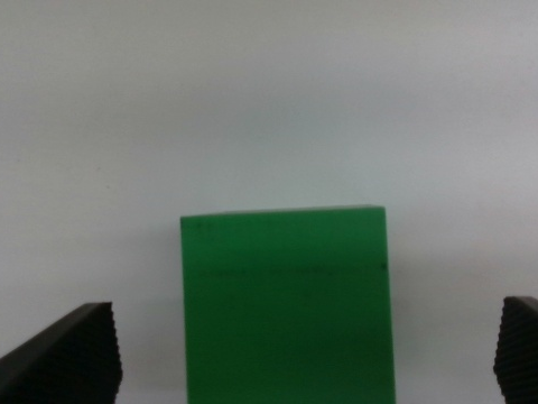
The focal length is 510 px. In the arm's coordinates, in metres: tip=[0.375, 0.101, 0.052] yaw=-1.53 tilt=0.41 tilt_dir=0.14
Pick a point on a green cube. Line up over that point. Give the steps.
Green cube: at (285, 302)
Going straight down, the gripper lands at: (314, 341)
Offset right in the picture ≈ -0.007 m
Offset up in the picture ≈ 0.009 m
Picture right, in the arm's axes = (cos(yaw), sin(yaw)) = (cos(-1.53), sin(-1.53)) = (0.041, -0.999)
Picture up, in the arm's axes = (-sin(yaw), cos(yaw)) = (0.999, 0.041)
Move = offset right * picture right + offset up * picture up = -0.007 * (0.041, -0.999) + 0.009 * (0.999, 0.041) = (0.009, 0.007) m
New position = tip + move = (0.375, 0.101) + (0.009, 0.007) = (0.384, 0.108) m
Length of the move = sqrt(0.009^2 + 0.007^2) = 0.011 m
Lined up before moving (within 0.02 m)? 0.011 < 0.02, so yes
